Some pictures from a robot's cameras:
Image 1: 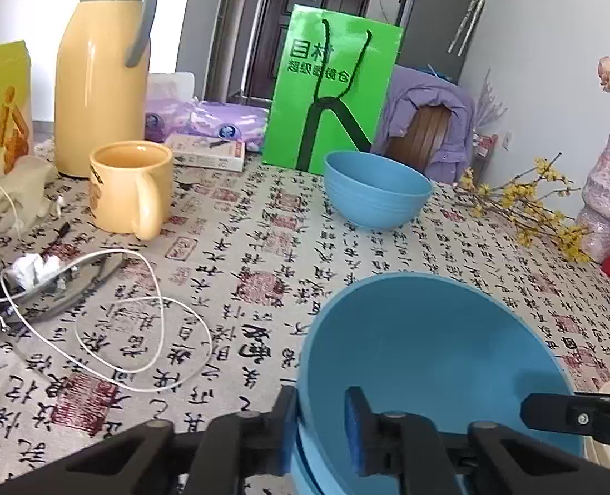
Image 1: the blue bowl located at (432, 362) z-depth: 209 mm.
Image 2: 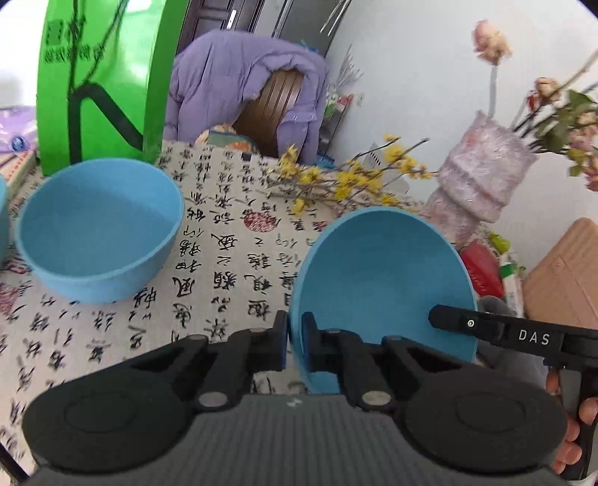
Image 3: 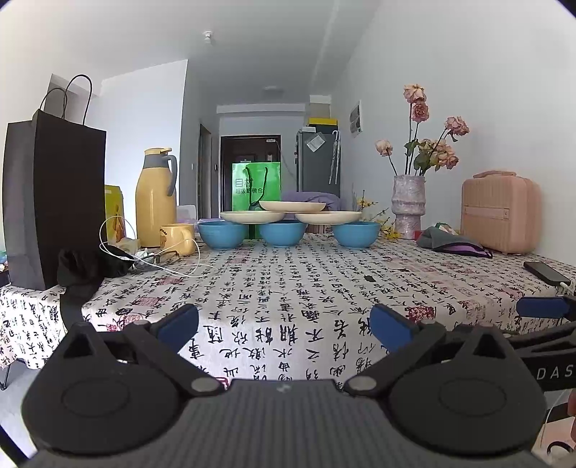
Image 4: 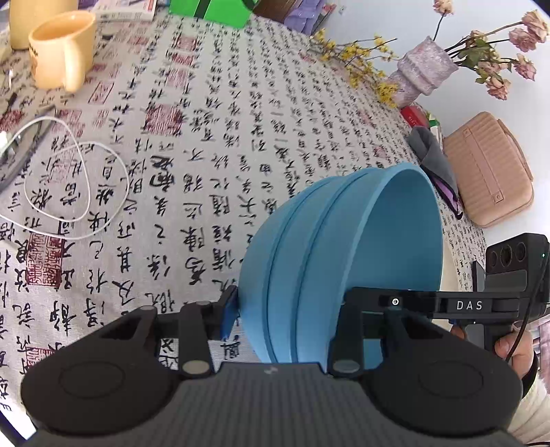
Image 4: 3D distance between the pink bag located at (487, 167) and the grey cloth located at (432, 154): 221 mm.
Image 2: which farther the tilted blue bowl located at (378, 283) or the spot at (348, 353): The tilted blue bowl located at (378, 283).
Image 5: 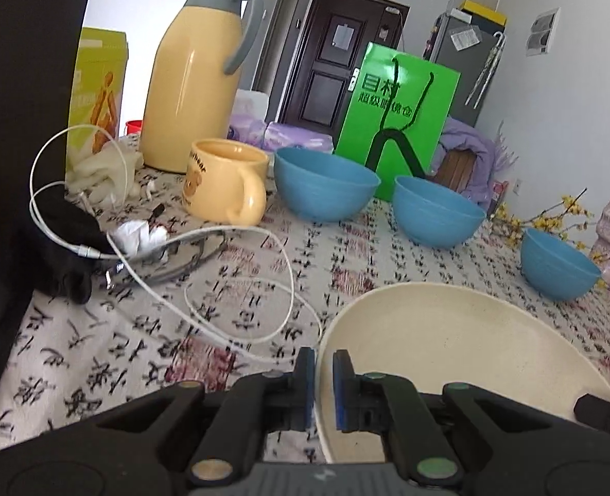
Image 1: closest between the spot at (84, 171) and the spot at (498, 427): The spot at (498, 427).
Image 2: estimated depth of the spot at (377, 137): 1316 mm.
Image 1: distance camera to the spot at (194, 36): 2679 mm.
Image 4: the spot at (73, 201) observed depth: 176 mm.
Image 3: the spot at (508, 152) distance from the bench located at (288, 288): 920 mm.
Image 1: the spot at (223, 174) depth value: 592 mm.
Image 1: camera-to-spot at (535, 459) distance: 71 mm.
